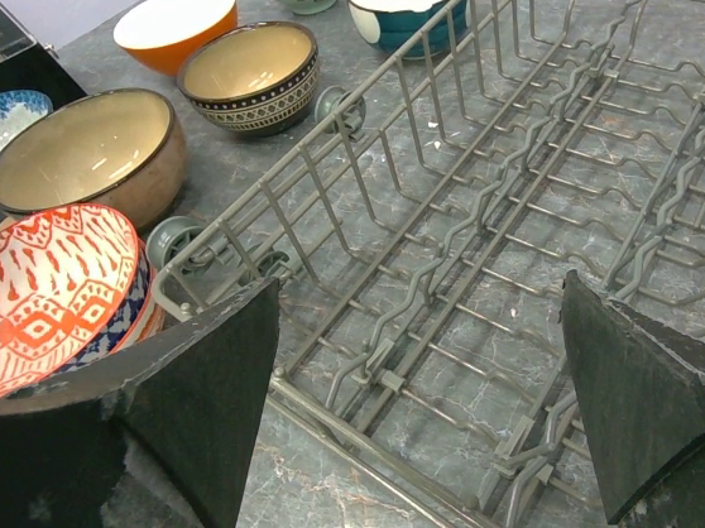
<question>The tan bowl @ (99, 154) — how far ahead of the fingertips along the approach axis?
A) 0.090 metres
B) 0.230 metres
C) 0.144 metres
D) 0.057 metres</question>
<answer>B) 0.230 metres</answer>
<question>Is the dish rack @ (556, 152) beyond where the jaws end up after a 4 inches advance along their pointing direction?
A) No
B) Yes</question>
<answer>B) Yes</answer>
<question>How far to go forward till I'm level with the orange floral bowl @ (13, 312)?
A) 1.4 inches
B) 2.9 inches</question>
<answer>B) 2.9 inches</answer>
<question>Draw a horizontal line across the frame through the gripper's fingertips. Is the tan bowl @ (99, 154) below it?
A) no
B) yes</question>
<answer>A) no</answer>
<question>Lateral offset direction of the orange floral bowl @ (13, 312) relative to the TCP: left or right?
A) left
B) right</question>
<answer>A) left</answer>
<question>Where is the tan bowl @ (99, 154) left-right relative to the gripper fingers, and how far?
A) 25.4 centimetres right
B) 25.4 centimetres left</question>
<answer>B) 25.4 centimetres left</answer>
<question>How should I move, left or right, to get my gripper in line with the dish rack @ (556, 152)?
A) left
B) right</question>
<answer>B) right</answer>
